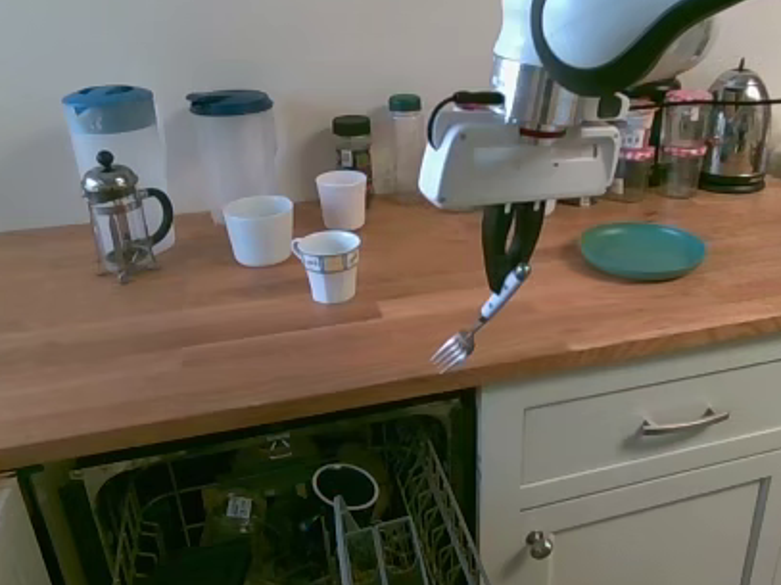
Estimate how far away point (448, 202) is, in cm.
64.0
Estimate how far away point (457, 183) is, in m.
0.636
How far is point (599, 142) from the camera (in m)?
0.700
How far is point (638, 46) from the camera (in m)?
0.481
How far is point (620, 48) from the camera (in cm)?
48.4
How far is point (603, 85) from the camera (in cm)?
50.6
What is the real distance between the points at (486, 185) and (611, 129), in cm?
13.1
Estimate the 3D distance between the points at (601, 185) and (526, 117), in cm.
13.3
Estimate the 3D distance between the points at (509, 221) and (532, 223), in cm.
2.7
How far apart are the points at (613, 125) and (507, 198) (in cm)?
11.9
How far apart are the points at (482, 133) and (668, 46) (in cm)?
18.1
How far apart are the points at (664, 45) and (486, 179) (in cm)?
21.0
